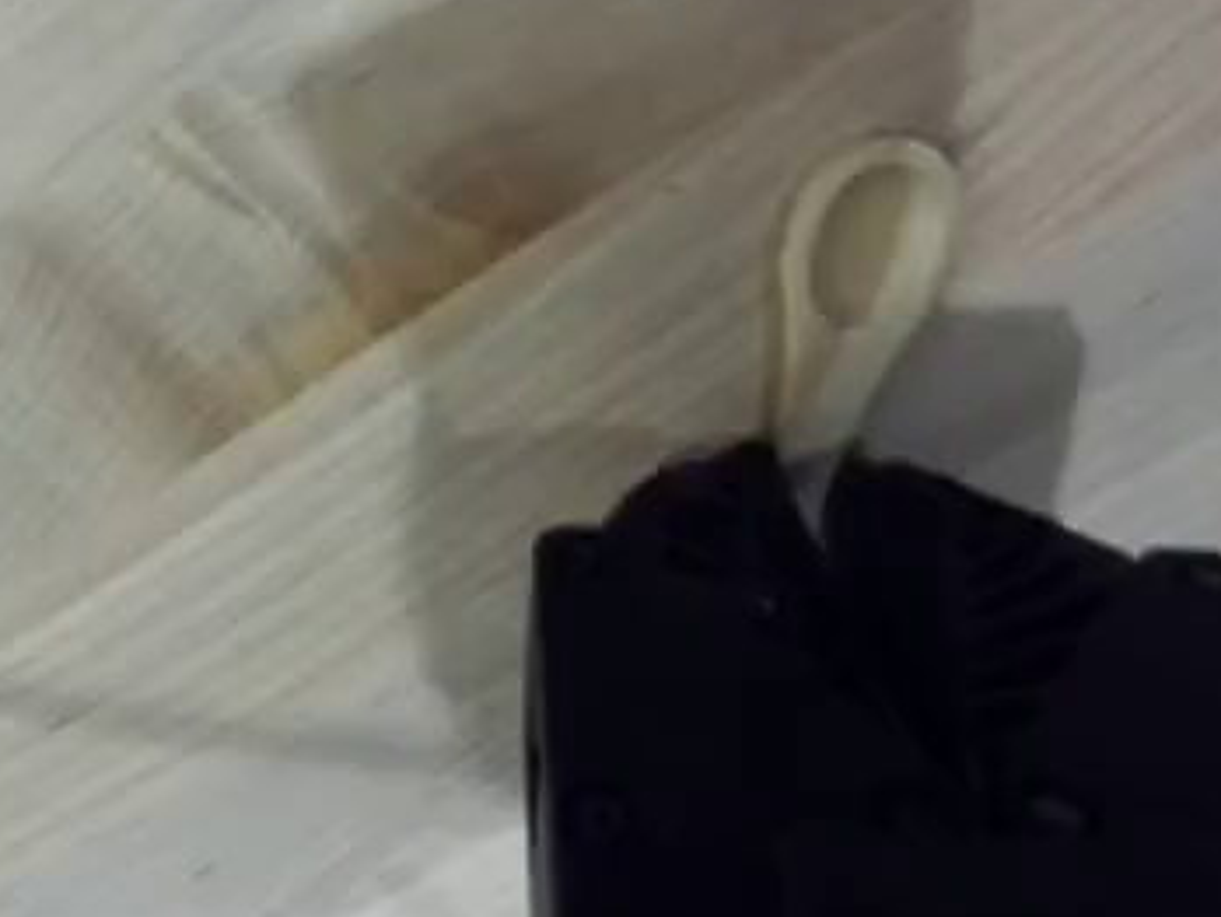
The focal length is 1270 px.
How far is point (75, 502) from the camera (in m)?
0.203
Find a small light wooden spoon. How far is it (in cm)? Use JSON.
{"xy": [851, 281], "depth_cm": 19.3}
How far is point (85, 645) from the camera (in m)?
0.214
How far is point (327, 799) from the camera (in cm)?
23.1
